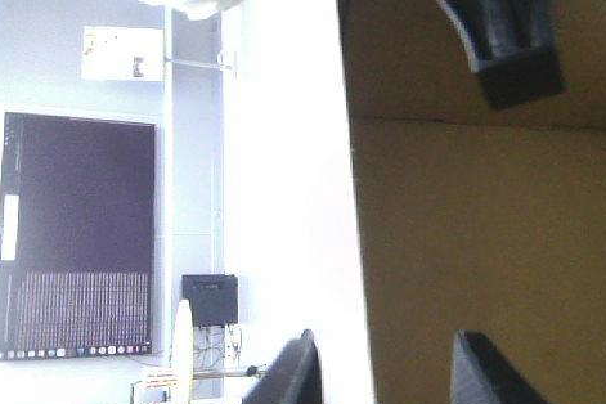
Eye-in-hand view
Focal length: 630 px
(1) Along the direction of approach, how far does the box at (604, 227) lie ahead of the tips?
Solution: 17.6 centimeters from the fingertips.
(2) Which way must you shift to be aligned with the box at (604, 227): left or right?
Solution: Right!
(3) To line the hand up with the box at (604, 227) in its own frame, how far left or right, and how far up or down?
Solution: Shift 10.5 centimeters right and 3.9 centimeters down.
